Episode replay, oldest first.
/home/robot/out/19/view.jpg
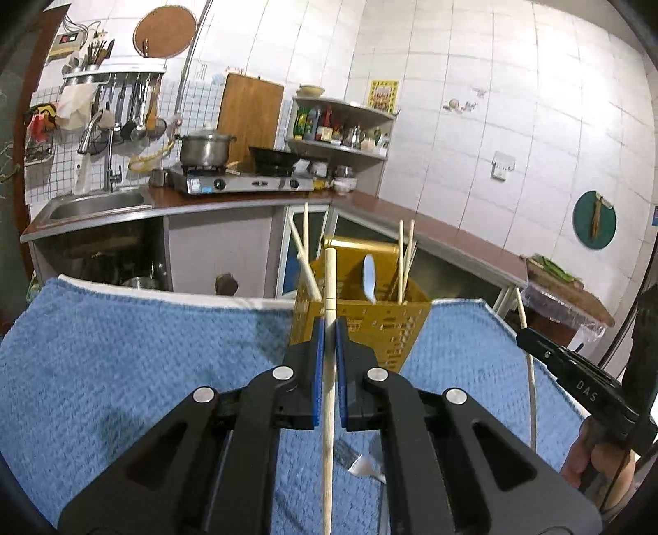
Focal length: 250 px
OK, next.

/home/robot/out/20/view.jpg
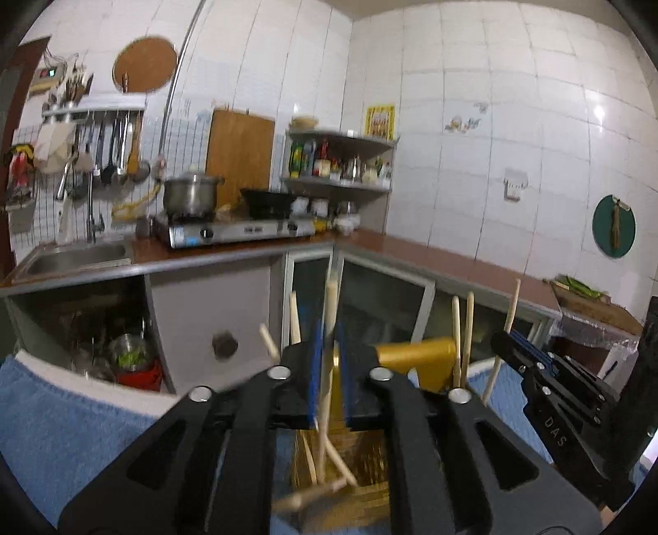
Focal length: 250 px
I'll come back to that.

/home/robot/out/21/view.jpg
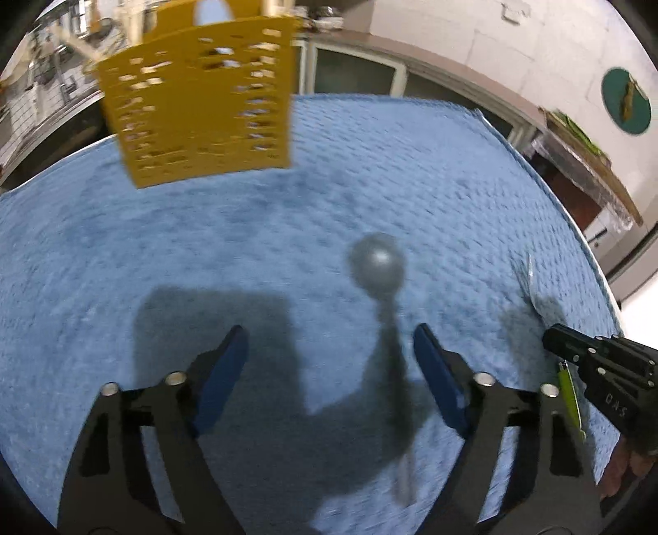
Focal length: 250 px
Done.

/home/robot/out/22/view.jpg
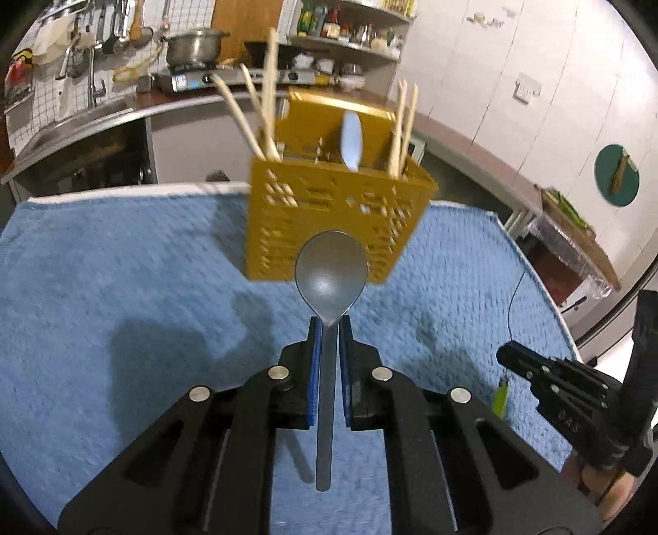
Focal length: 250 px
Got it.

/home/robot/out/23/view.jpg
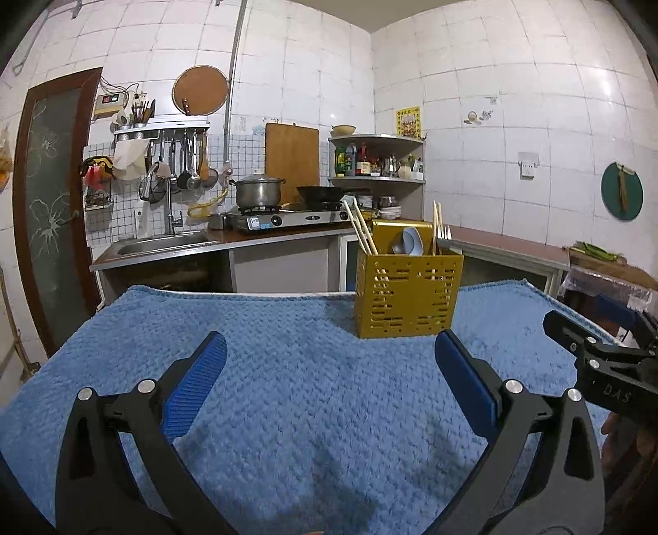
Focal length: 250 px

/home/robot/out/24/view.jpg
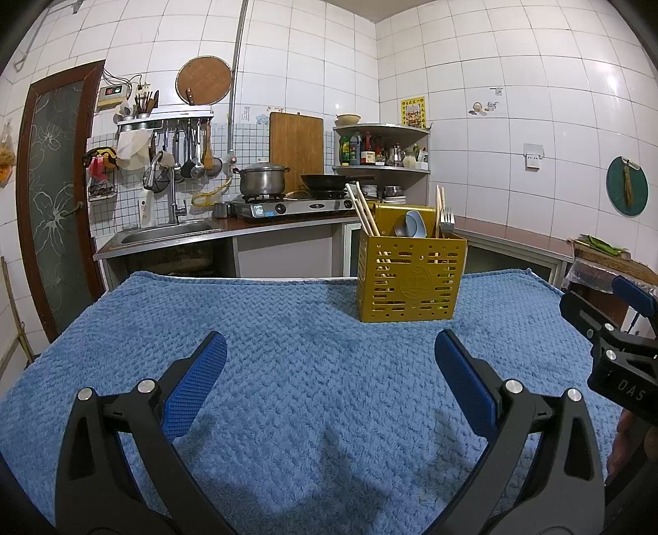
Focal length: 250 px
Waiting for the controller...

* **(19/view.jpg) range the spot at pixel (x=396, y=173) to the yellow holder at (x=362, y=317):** 1.675 m
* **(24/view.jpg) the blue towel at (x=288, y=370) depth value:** 0.263 m
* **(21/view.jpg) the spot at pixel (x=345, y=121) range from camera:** 0.270 m
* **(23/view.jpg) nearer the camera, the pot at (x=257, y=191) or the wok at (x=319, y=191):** the pot
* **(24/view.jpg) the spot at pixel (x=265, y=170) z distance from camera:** 1.192 m
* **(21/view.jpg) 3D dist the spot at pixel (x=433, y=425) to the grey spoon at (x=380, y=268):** 0.102 m
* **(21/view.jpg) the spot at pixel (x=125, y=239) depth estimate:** 0.150 m
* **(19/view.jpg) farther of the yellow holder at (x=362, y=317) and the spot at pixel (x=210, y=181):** the spot at pixel (x=210, y=181)
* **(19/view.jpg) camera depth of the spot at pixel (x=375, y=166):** 1.805 m
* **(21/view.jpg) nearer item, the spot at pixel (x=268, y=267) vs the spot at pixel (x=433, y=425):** the spot at pixel (x=433, y=425)
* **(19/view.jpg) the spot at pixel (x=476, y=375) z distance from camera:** 0.352 m
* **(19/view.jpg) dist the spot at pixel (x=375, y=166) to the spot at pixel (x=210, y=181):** 1.276 m
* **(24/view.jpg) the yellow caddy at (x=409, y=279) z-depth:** 0.348 m
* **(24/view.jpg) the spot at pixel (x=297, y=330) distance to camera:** 0.343 m
